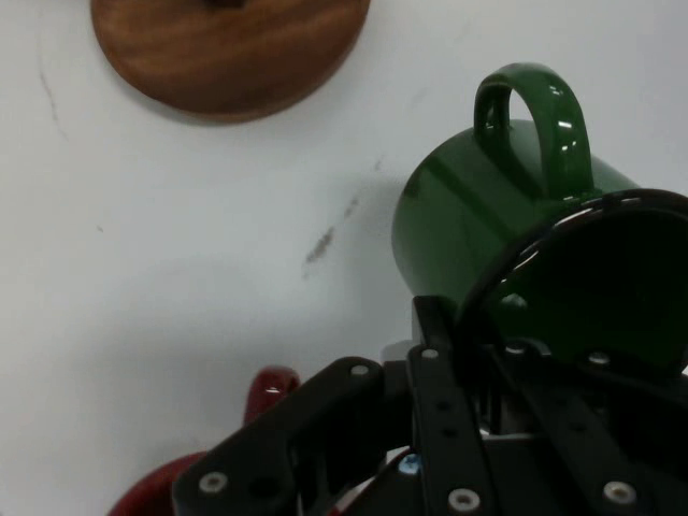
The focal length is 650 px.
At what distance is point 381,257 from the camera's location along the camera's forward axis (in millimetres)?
321

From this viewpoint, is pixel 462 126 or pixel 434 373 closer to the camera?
pixel 434 373

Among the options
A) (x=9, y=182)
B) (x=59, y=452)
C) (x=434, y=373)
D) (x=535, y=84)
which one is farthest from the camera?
(x=9, y=182)

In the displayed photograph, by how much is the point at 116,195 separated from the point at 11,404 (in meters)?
0.115

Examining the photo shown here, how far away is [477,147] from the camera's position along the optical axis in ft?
0.683

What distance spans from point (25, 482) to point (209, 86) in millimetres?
213

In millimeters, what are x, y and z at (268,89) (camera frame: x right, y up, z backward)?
(-38, 84, -329)

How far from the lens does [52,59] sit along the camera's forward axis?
1.176 ft

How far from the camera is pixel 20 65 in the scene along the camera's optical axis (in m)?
0.361

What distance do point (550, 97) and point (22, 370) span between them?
0.925 ft

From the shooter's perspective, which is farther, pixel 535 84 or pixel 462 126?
pixel 462 126

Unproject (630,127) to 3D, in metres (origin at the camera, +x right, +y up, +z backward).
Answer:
(0.142, 0.065, -0.327)

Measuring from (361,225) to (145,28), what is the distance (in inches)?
5.83

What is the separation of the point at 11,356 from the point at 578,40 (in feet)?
1.073

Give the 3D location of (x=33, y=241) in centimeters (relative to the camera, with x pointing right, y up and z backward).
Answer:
(-16.0, 0.8, -33.8)

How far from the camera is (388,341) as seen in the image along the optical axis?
0.314 metres

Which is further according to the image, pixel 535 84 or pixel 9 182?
pixel 9 182

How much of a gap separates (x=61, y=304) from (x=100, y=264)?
2.7 centimetres

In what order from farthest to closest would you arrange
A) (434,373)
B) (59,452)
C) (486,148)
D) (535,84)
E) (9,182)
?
1. (9,182)
2. (59,452)
3. (486,148)
4. (535,84)
5. (434,373)

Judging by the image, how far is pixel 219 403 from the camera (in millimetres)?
314

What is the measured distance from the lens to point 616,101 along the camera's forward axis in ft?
1.080

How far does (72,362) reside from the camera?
323mm

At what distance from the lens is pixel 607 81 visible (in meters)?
0.331
